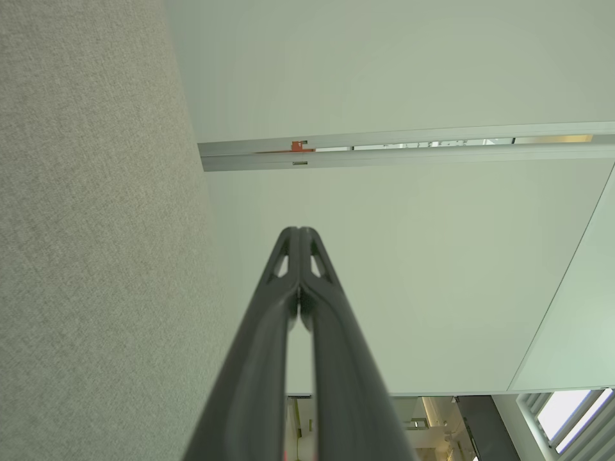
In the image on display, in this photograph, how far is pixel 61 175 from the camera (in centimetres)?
16.9

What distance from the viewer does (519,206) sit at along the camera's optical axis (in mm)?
811

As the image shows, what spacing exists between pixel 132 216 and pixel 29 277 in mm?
95

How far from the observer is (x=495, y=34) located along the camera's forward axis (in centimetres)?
60.9

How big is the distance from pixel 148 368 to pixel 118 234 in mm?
118

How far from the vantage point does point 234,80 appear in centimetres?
63.8

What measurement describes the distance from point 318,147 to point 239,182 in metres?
0.211

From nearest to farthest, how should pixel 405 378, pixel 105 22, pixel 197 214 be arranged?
pixel 105 22
pixel 197 214
pixel 405 378

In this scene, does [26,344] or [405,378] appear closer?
[26,344]

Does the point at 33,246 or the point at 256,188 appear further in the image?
the point at 256,188

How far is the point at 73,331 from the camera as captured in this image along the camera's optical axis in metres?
0.178

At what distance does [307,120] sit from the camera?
683 millimetres

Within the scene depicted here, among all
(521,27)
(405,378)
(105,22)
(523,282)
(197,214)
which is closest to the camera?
(105,22)

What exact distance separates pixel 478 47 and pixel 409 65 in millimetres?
139

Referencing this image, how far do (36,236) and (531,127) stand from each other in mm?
894

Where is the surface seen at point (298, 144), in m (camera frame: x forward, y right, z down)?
(0.711, -0.021, -0.199)

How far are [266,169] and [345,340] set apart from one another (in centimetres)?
70.7

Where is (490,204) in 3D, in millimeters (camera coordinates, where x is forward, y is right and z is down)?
(805, 461, -66)

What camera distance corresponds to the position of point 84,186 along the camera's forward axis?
0.615 feet

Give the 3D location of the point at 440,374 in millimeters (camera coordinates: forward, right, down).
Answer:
(1151, 475, 515)

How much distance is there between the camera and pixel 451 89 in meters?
0.657

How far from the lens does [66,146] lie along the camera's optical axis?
0.173 m

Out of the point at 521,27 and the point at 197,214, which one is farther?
the point at 521,27
